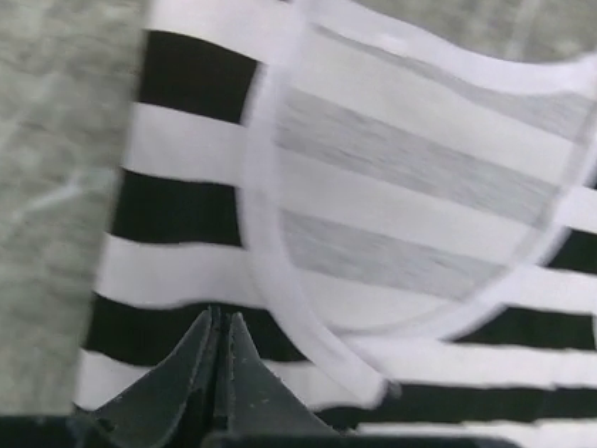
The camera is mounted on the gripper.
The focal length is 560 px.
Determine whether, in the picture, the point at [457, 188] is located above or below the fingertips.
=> Above
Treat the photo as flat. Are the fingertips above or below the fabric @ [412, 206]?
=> Below
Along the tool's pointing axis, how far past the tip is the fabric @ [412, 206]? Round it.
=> 3 inches
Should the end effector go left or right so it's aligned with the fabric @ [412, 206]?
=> Right
